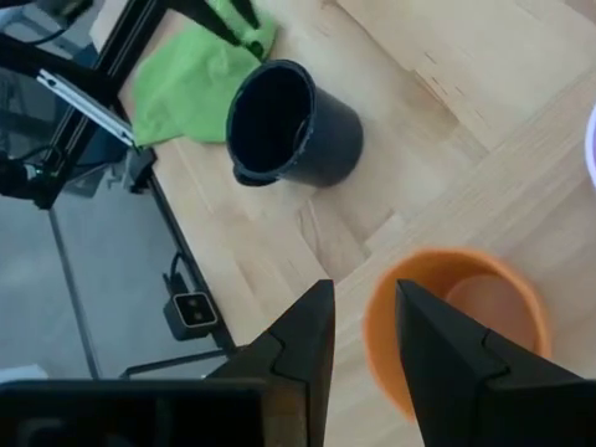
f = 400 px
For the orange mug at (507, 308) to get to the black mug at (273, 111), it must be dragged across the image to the left.
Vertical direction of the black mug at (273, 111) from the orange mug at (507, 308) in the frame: up
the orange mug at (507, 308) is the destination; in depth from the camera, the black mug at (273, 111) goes closer
